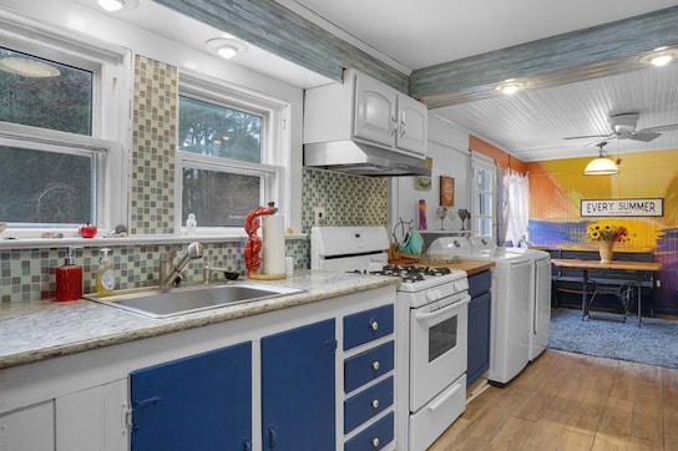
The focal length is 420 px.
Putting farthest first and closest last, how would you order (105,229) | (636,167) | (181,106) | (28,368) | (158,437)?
(636,167) > (181,106) > (105,229) > (158,437) > (28,368)

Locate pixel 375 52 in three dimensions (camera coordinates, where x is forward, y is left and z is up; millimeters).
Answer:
(2926, -253, 1199)

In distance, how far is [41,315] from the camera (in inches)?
49.2

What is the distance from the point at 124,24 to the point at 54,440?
5.22 ft

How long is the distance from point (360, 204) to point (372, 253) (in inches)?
15.7

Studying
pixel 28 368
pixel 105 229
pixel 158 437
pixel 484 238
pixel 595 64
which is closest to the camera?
pixel 28 368

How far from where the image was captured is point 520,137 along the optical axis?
18.3 feet

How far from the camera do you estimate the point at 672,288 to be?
6.15m

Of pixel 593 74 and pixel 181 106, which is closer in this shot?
pixel 181 106

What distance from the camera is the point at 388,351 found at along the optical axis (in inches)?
82.5

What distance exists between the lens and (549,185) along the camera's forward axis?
283 inches

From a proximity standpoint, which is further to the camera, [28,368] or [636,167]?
[636,167]

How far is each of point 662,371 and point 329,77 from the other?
12.0 ft

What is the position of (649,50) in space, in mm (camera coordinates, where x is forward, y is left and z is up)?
(2390, -1730, 976)

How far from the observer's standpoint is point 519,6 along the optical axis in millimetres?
2328

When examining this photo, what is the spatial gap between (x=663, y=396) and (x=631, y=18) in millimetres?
2587

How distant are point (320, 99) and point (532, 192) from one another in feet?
19.3

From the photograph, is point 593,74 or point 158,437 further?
point 593,74

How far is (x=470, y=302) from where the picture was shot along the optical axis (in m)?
2.88

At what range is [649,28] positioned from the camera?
239 cm

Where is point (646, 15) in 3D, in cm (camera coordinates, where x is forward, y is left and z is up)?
(240, -172, 118)

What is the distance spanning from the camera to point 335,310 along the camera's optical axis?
1786mm

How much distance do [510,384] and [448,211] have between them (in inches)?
74.6
